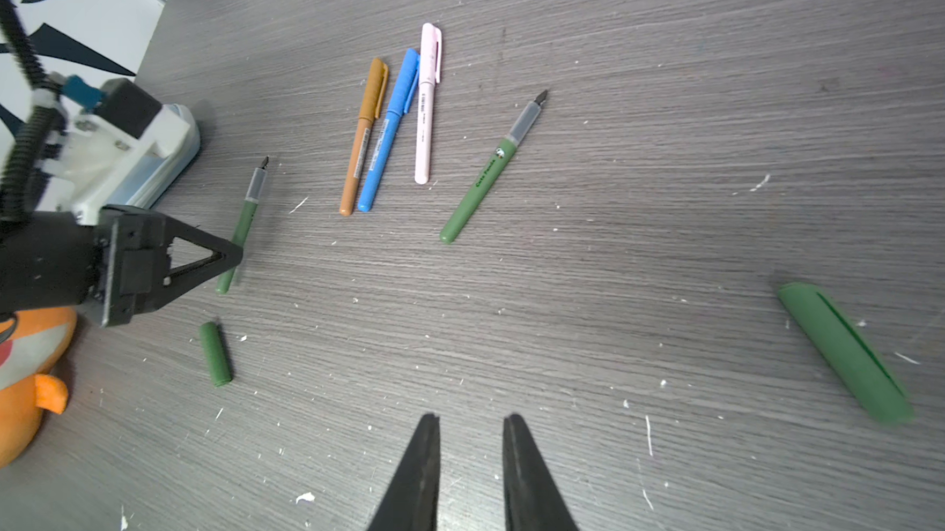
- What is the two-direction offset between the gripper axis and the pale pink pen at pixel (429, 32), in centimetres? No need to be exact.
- Go 4 cm left and 9 cm up.
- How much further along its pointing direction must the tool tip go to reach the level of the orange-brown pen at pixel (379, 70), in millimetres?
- 290 mm or so.
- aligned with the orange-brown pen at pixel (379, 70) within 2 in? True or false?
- false
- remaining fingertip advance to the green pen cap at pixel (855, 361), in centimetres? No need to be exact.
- The green pen cap at pixel (855, 361): 5 cm.
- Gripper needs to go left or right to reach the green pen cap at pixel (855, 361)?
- I'm going with right.
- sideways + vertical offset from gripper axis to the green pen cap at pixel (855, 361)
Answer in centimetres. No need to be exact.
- Move the gripper 16 cm right and 3 cm down.
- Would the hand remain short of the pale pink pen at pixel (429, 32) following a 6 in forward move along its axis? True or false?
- true
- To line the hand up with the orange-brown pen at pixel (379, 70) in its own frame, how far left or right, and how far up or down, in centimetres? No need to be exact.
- It's 9 cm left and 6 cm up.
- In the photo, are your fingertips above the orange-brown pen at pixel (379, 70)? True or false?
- False.
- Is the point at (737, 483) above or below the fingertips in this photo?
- In the photo, the point at (737, 483) is below the fingertips.
